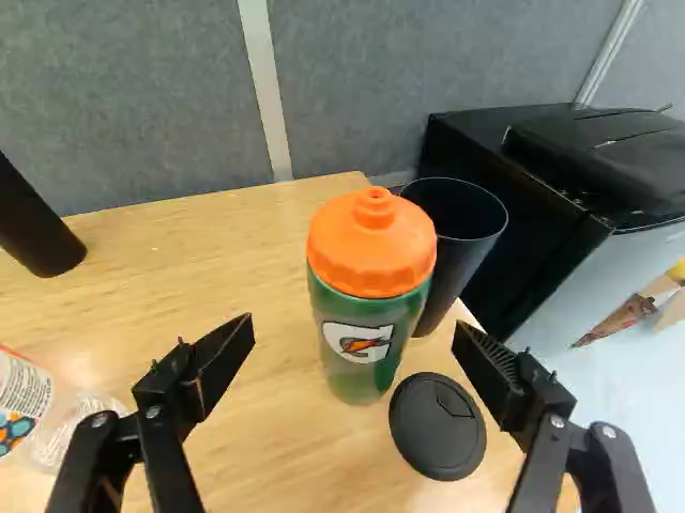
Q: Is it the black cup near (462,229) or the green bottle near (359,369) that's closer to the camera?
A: The green bottle.
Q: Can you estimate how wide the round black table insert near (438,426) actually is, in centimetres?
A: ~9 centimetres.
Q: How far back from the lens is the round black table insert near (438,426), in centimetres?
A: ~24 centimetres.
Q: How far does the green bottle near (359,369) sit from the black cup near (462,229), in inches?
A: ~7 inches.
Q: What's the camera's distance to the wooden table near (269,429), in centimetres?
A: ~23 centimetres.
